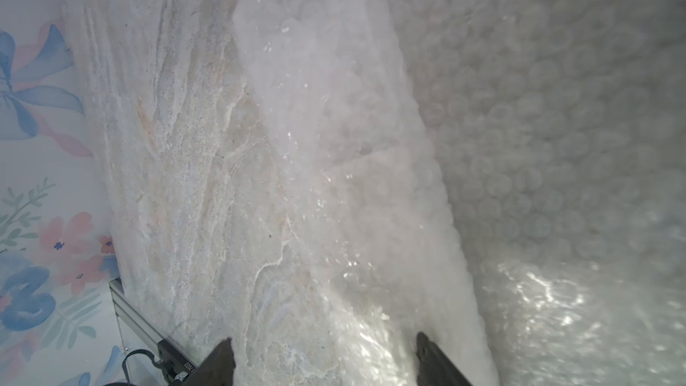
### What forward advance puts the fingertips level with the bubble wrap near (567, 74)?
approx. 2.0 in

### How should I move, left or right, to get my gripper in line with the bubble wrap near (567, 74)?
right

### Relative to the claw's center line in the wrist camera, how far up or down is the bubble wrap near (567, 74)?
up 3.4 in

